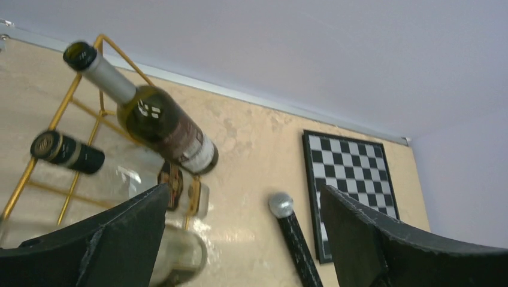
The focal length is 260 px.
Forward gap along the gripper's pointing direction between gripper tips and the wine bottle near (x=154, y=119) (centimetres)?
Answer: 15.1 centimetres
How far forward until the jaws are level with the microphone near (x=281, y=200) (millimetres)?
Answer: 185 millimetres
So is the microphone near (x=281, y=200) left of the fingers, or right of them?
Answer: right
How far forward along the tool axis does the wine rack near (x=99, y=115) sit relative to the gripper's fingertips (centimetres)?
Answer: 25.4 centimetres
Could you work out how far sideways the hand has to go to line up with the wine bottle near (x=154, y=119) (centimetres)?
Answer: left: 11.7 centimetres
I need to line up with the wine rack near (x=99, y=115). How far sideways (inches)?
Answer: left: 10.4 inches
